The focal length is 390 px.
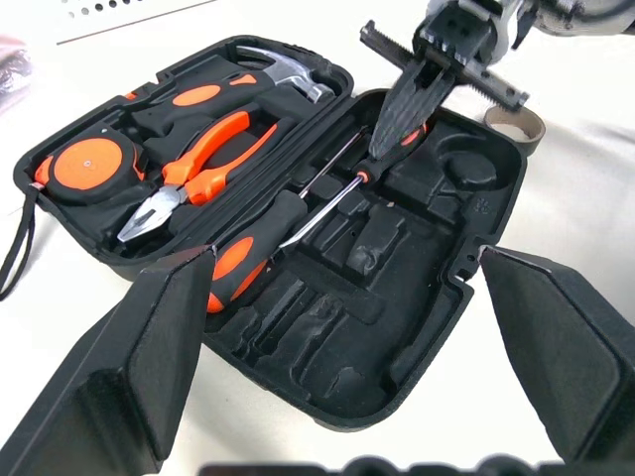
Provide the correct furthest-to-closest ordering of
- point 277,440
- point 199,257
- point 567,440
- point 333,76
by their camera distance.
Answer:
point 333,76 > point 277,440 > point 199,257 > point 567,440

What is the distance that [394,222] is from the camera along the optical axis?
0.24 metres

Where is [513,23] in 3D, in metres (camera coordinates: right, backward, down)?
(0.119, -0.231, -0.131)

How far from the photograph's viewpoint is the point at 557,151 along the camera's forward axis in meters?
0.33

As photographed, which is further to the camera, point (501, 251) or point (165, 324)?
point (501, 251)

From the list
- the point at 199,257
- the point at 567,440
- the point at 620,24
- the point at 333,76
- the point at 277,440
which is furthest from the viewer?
the point at 333,76

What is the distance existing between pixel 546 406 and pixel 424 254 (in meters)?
0.18

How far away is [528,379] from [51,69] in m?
0.46

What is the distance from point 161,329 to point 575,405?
0.07 metres

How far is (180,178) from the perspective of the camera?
0.25 m

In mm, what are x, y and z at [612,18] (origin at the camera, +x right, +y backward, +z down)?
(176, -229, -133)

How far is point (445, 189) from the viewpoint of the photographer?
0.27 meters

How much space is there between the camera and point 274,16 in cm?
45.8

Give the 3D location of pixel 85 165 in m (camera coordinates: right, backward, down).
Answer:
(-0.149, -0.250, -0.049)

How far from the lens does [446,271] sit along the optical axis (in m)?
0.22

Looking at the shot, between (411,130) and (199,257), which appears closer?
(199,257)

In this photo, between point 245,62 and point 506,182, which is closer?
point 506,182

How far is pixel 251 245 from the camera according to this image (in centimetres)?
22.7

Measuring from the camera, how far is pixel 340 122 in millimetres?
300

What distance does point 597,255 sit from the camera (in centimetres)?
26.5

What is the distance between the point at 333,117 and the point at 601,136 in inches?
9.65

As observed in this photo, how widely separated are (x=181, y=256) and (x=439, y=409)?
0.562 feet

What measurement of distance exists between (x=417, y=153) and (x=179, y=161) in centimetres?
16.6
